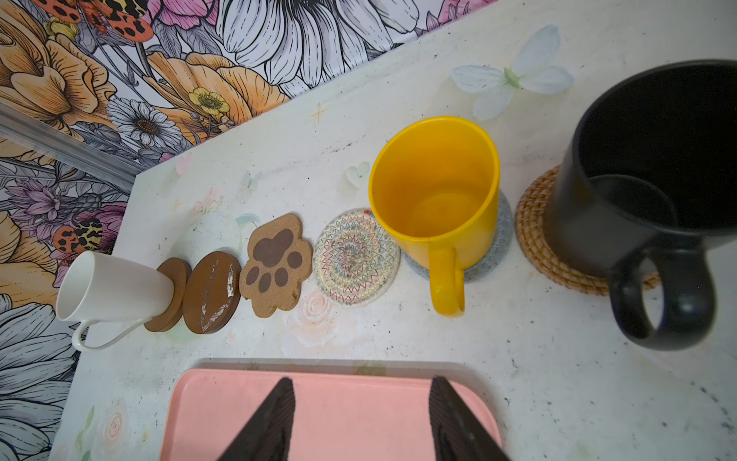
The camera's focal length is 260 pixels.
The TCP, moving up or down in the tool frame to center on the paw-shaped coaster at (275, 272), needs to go 0.090m down.
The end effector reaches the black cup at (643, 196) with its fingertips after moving 0.203m right, 0.034m up and 0.115m forward.
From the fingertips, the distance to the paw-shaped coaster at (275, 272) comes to 0.257m.
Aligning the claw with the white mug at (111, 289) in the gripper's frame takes 0.306m left and 0.102m down.
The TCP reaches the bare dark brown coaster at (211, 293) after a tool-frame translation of 0.205m left, 0.132m down and 0.233m forward.
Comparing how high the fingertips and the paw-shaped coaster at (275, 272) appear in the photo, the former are lower.
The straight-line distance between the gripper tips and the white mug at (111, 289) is 0.381m.
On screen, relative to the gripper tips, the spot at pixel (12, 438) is lower.
